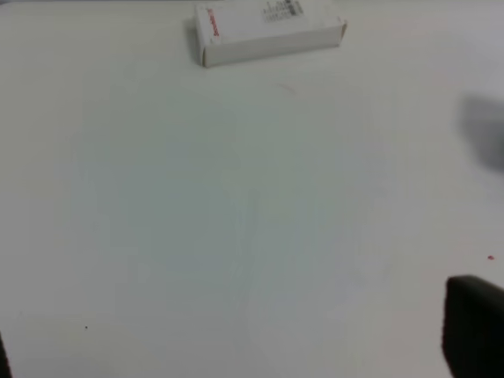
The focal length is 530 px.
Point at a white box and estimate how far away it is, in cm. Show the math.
Location: (268, 25)
Edges: (197, 36), (339, 14)
Size in the image = √((339 - 197)² + (36 - 14)²) = 144 px
True size ≈ 15.7 cm
Depth = focal length × true size / size in the image = 530 × 15.7 / 144 = 57.8 cm
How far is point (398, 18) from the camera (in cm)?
63.5
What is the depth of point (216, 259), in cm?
42.2
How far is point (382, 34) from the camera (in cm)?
61.5
